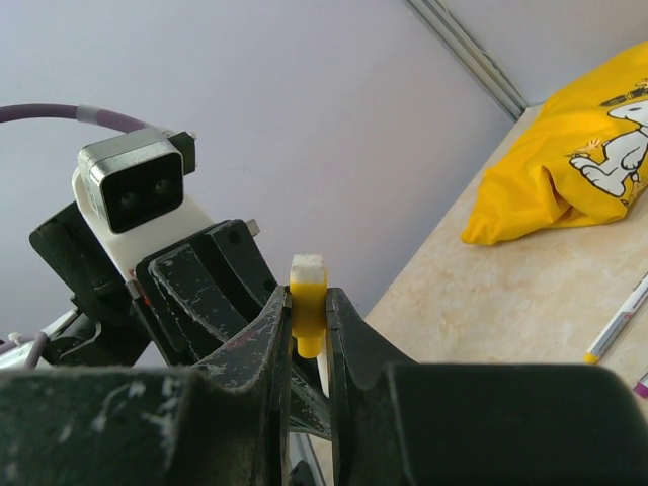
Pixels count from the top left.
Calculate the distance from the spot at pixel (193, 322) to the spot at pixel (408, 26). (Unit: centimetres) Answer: around 75.5 centimetres
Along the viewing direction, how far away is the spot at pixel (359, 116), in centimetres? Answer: around 74.6 centimetres
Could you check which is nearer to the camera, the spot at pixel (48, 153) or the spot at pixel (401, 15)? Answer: the spot at pixel (48, 153)
